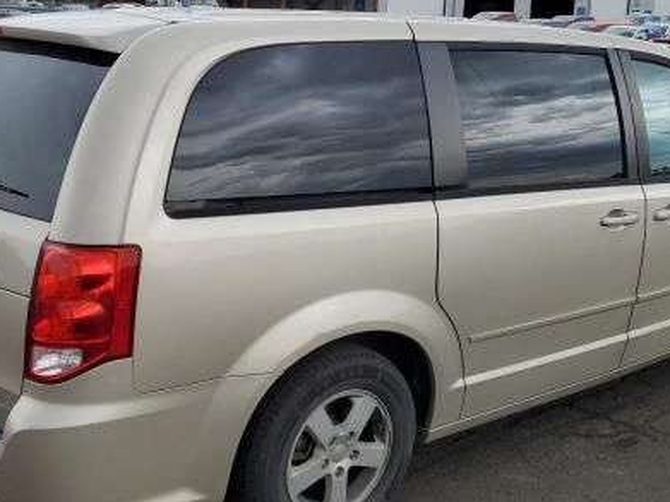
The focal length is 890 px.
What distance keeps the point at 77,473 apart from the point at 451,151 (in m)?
1.63

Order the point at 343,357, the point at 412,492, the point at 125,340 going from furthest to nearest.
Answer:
1. the point at 412,492
2. the point at 343,357
3. the point at 125,340

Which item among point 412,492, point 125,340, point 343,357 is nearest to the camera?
point 125,340

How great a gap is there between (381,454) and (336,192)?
0.94m

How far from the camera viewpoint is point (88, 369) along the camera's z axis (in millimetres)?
2392

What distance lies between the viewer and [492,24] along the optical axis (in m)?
3.42

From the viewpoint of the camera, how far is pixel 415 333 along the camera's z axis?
301 cm

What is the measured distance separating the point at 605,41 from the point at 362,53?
1388mm

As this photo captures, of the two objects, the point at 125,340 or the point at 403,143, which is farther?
the point at 403,143

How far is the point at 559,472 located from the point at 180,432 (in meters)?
1.79

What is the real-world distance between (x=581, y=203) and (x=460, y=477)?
121 cm

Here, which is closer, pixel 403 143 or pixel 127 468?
pixel 127 468

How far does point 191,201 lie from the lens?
8.32 ft

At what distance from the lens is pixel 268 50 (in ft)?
9.08

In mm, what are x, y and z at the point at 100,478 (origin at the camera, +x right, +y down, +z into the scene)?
(-653, 634, 2462)

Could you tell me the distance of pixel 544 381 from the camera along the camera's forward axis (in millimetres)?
3584

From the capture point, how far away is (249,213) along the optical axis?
8.65ft

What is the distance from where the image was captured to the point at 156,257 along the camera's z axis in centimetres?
243

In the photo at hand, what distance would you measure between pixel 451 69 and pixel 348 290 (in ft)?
3.08

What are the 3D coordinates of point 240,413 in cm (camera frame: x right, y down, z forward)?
(-28, 49, 264)

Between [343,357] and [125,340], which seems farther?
[343,357]

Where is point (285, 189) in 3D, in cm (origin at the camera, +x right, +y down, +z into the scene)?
(-15, -19, 274)

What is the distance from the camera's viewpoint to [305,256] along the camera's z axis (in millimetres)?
2695
